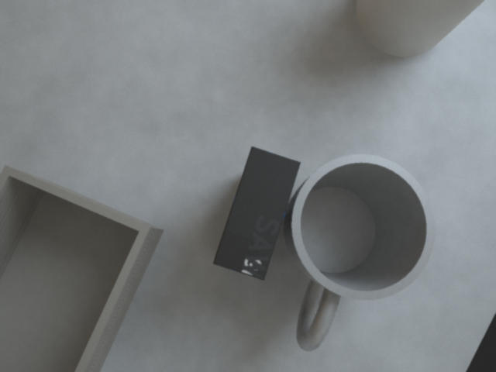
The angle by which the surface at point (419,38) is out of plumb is 0 degrees.
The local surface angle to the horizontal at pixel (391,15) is 90 degrees.
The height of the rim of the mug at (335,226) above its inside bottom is 6.6 centimetres.
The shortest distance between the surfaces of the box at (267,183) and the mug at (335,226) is 0.5 centimetres.
